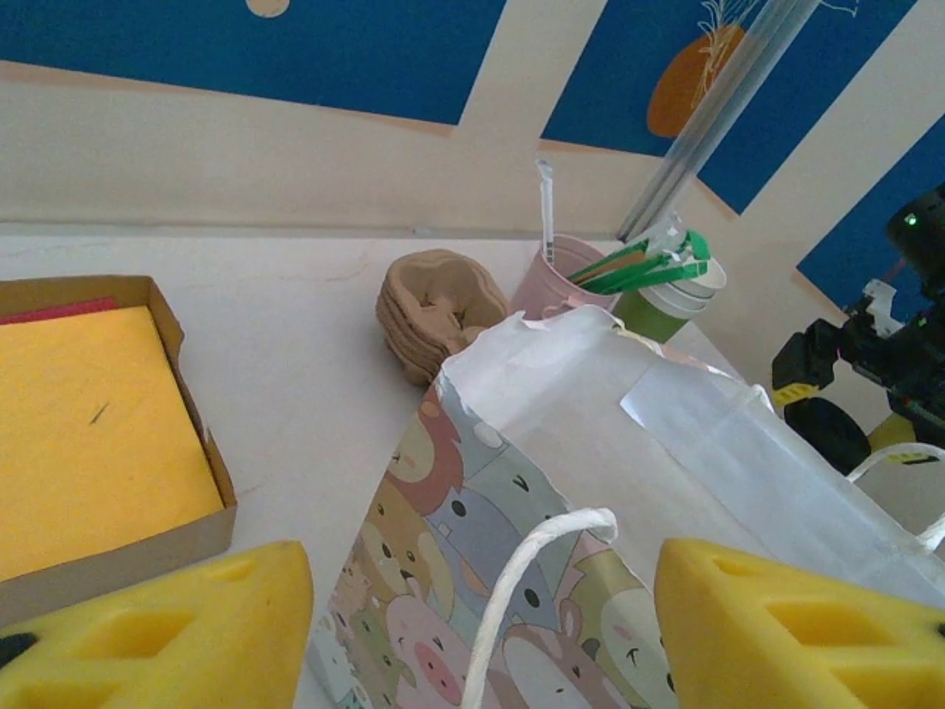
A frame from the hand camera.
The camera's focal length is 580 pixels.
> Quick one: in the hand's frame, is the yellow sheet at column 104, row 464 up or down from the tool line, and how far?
Down: 14.7 cm
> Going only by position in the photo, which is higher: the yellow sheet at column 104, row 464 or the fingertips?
The yellow sheet at column 104, row 464
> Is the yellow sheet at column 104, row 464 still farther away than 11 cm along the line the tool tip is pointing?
Yep
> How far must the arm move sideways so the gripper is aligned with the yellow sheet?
Left: 23.5 cm
